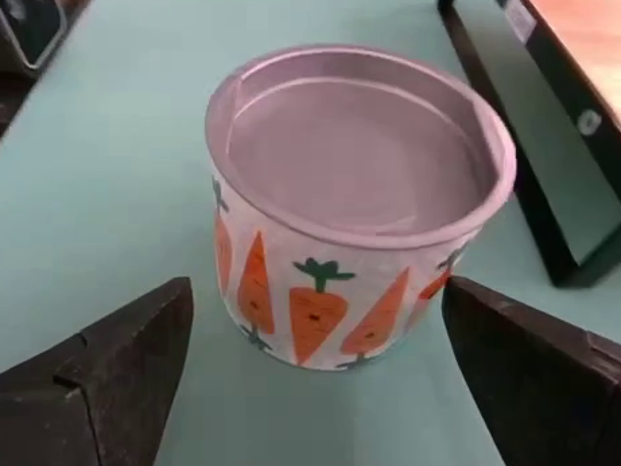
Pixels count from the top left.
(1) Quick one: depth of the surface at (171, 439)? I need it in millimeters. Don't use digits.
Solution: one hundred eight millimetres
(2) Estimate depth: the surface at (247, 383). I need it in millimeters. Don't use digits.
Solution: one hundred nineteen millimetres
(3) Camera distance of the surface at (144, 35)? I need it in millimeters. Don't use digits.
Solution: two hundred seventeen millimetres
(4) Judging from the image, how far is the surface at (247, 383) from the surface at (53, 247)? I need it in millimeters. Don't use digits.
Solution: seventy-seven millimetres
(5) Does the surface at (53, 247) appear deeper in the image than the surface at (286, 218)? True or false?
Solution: true
